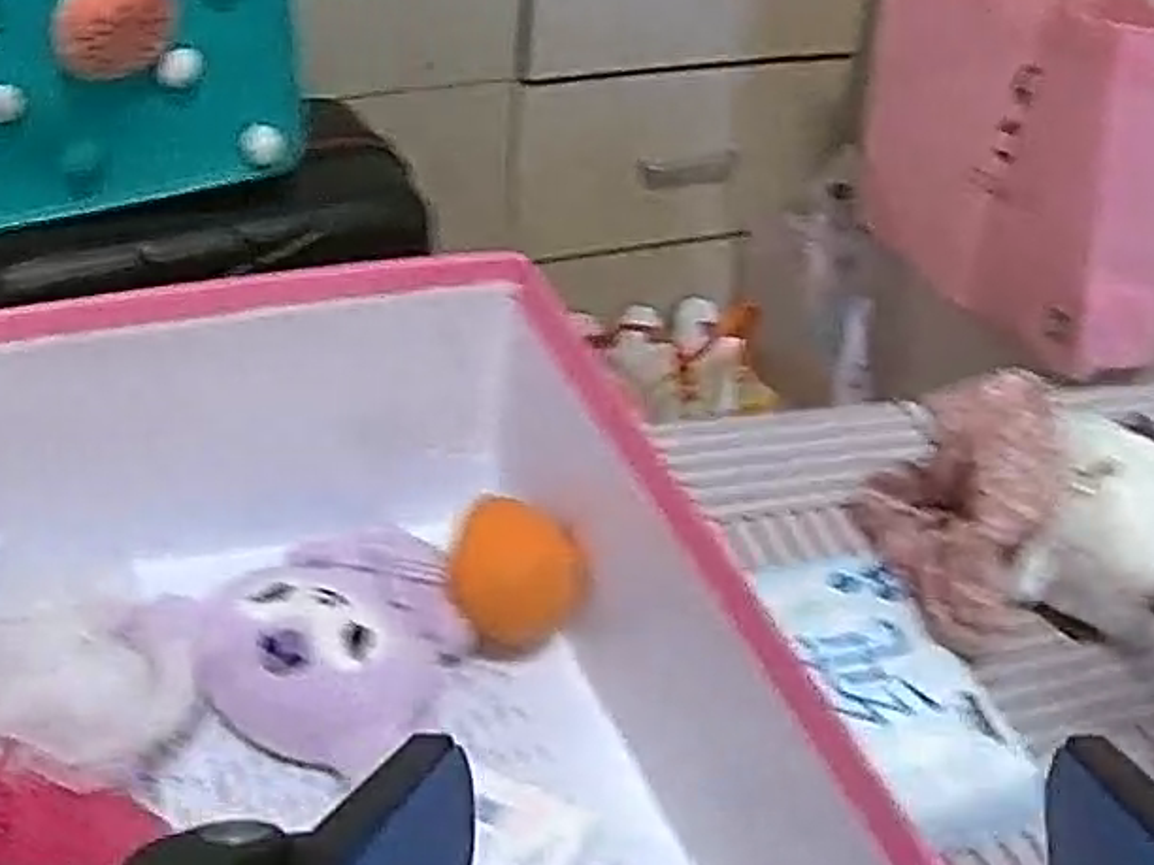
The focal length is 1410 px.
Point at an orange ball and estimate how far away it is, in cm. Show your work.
Location: (515, 568)
Edge pixels: (457, 523), (562, 629)
Size in the image = sqrt((562 - 457)^2 + (629 - 523)^2) = 149 px
Real size: about 4.7 cm
Distance from the camera = focal length * real size / size in the image = 1410 * 4.7 / 149 = 44.5 cm
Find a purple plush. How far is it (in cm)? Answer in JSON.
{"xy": [321, 656], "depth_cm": 39.8}
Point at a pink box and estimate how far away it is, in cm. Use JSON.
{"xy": [755, 620], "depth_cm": 34.4}
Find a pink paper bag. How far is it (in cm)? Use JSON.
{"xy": [1011, 161], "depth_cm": 104.5}
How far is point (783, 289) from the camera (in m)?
1.398
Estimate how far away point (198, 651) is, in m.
0.397
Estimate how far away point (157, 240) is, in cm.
89.9
